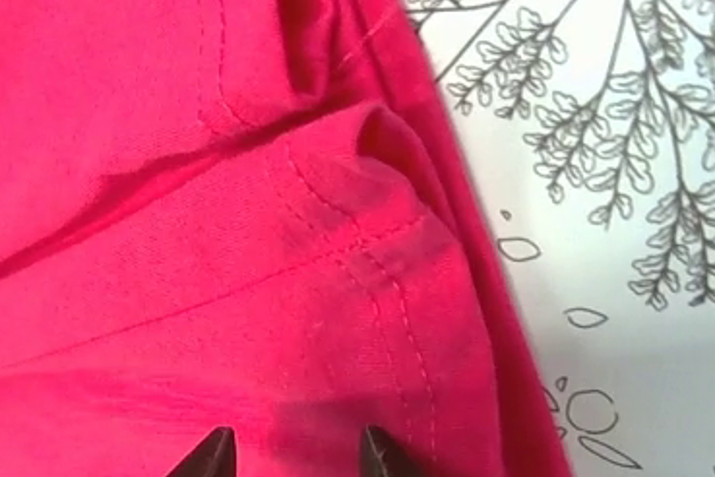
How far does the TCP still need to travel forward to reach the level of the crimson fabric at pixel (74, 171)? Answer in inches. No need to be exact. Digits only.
2
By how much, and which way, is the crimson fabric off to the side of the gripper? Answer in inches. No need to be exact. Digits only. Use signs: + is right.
-2
